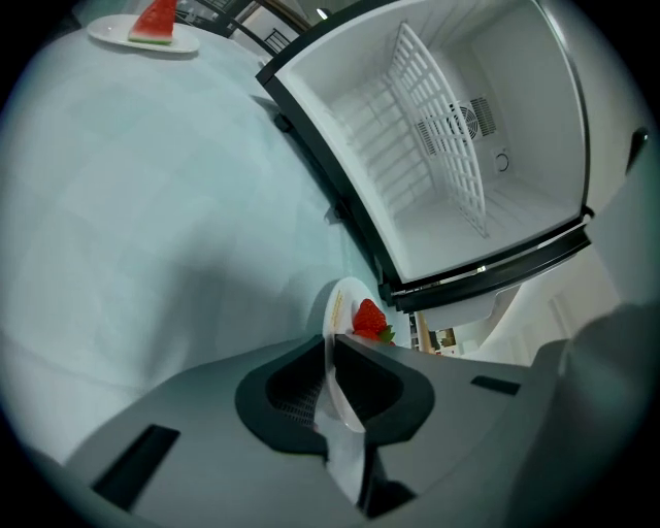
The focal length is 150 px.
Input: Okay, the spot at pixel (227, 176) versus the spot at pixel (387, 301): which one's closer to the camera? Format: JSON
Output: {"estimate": "spot at pixel (227, 176)"}
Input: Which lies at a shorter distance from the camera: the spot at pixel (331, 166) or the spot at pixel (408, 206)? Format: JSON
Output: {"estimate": "spot at pixel (331, 166)"}
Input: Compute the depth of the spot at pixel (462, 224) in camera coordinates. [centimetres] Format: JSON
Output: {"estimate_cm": 25.9}
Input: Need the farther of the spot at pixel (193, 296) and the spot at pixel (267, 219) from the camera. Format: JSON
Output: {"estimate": "spot at pixel (267, 219)"}
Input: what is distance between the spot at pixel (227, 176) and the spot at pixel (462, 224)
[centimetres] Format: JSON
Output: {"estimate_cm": 38.9}
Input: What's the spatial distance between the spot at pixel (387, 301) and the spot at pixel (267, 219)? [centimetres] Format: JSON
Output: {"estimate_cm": 25.1}
